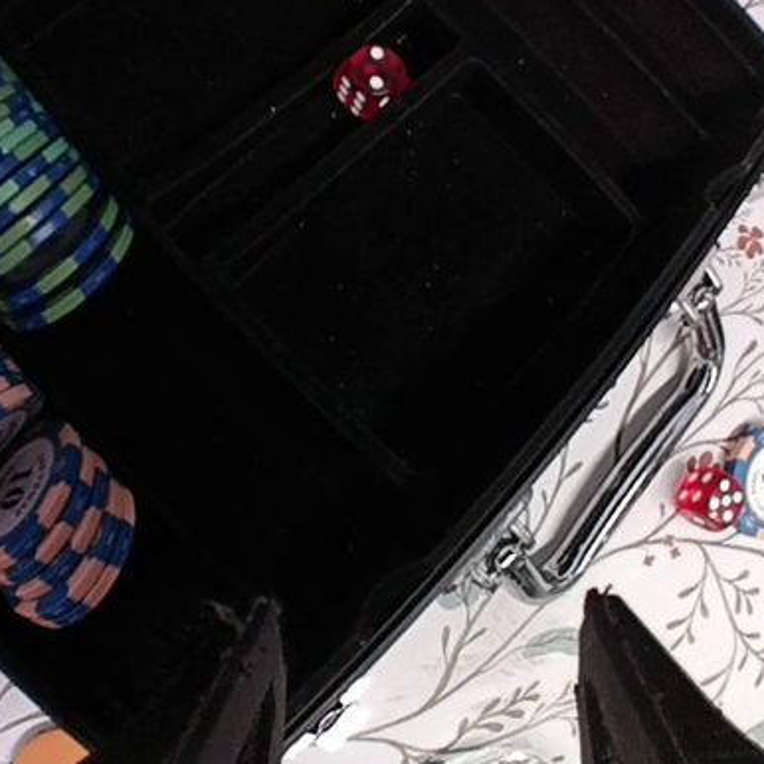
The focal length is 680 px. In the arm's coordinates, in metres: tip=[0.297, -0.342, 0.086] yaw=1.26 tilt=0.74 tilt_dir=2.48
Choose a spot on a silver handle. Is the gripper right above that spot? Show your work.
Silver handle: pixel (547, 571)
Where the gripper would land: (364, 570)
Gap right in the image ~ 0.056 m
Gap up in the image ~ -0.007 m
Image right, in the arm's axes = (cos(yaw), sin(yaw)) = (cos(1.26), sin(1.26)) = (0.306, 0.952)
Image up, in the arm's axes = (-sin(yaw), cos(yaw)) = (-0.952, 0.306)
Move = gap right * image right + gap up * image up = 0.056 * (0.306, 0.952) + (-0.007) * (-0.952, 0.306) = (0.024, 0.051) m
Goal = tip + move = (0.297, -0.342) + (0.024, 0.051) = (0.321, -0.291) m
Length of the move = sqrt(0.024**2 + 0.051**2) = 0.056 m
Lined up (within 0.02 m)? 0.056 >= 0.02, so no
